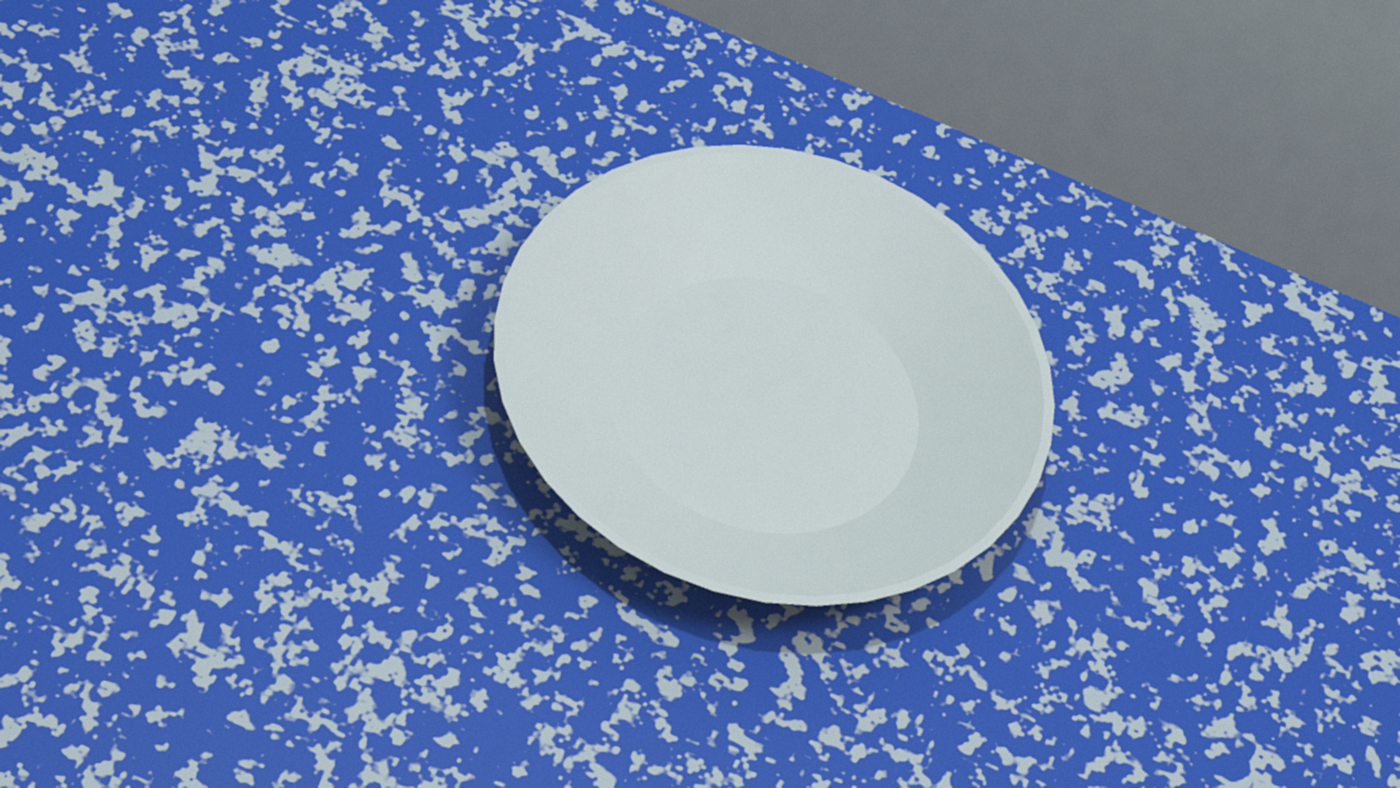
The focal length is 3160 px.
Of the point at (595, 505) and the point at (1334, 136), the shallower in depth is the point at (595, 505).
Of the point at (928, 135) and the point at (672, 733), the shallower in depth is the point at (672, 733).
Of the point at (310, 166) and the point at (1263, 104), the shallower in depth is the point at (310, 166).
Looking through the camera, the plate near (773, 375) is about 91.6 centimetres away.
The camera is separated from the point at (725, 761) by 84.2 centimetres.
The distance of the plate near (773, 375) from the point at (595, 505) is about 8.4 centimetres.
